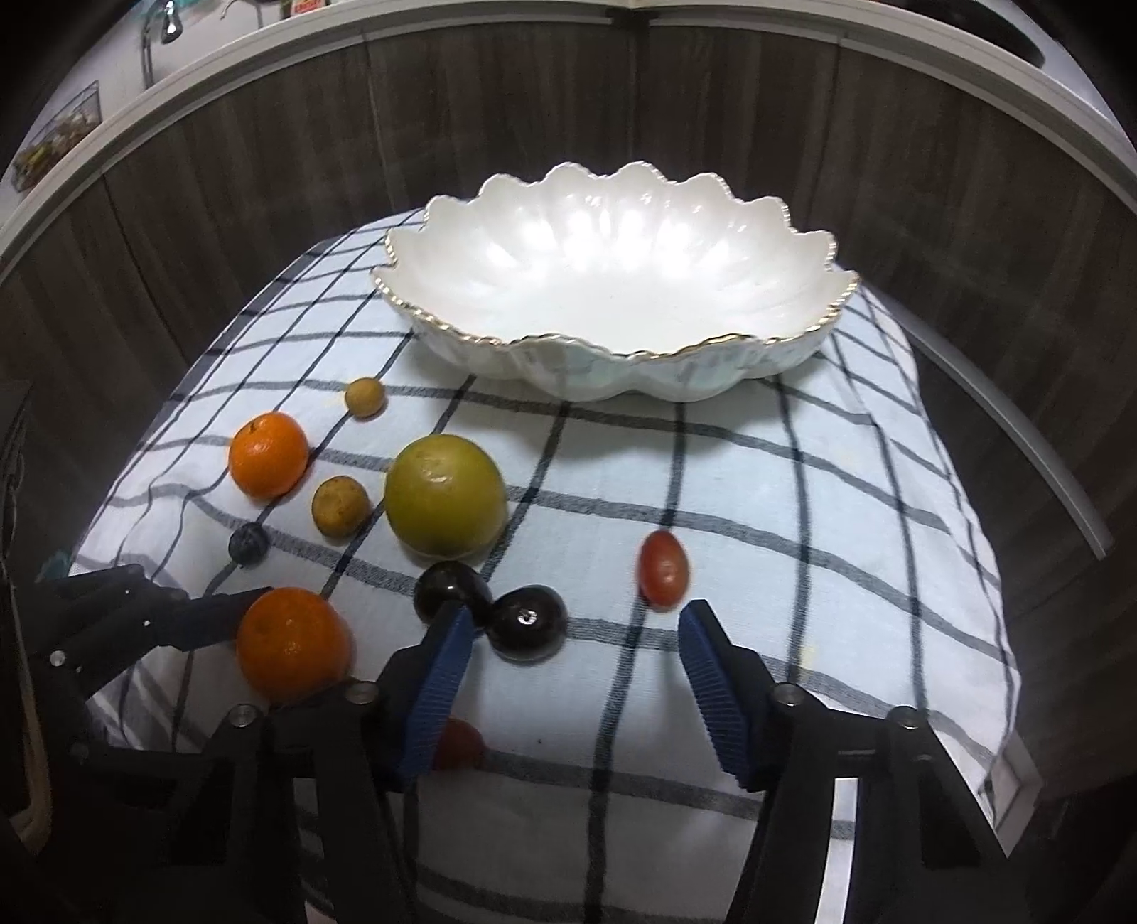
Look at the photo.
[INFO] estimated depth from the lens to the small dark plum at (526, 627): 13.5cm
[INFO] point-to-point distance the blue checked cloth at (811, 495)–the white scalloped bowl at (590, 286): 20.7cm
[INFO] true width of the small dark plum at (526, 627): 2.6cm
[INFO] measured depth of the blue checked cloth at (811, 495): 18.3cm
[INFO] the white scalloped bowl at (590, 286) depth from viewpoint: 28.9cm
